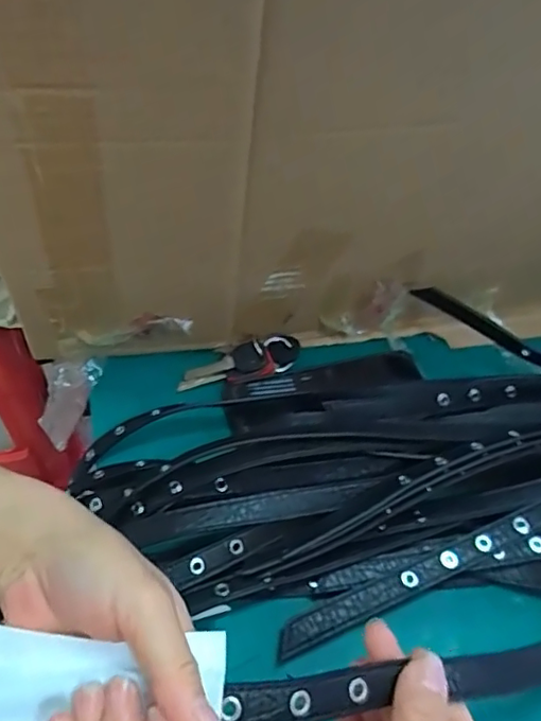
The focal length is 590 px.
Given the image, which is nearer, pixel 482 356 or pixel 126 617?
pixel 126 617

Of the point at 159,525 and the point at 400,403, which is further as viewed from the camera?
the point at 400,403

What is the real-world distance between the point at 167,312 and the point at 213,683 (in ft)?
0.94

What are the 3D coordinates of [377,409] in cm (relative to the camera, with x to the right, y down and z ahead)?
(7.9, 3.7, 44.8)

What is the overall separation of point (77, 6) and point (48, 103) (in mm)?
51

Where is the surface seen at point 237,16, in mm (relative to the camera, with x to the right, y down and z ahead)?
(-16, -162, 279)

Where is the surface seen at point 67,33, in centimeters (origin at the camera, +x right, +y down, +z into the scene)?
(-9.6, -15.4, 27.5)

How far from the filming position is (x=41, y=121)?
1.006 feet

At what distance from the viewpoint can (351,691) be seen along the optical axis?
0.859 feet

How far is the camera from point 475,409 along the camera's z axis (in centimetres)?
46.9

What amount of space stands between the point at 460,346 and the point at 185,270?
26.5 centimetres

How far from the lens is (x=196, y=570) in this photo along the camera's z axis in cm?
37.8

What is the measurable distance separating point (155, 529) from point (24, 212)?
21.8 cm

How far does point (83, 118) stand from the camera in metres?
0.31

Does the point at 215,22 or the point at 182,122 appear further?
the point at 182,122

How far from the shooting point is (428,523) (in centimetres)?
42.4

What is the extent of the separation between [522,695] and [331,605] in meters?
0.13

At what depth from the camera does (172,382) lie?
492 mm

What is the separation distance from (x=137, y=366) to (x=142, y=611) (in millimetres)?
290

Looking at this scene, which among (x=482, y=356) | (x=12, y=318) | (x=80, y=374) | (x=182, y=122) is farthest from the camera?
(x=12, y=318)

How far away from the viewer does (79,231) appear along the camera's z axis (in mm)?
382

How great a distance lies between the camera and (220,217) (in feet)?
1.32

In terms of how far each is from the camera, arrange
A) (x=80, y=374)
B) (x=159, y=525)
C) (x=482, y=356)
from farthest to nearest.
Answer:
(x=482, y=356) → (x=80, y=374) → (x=159, y=525)
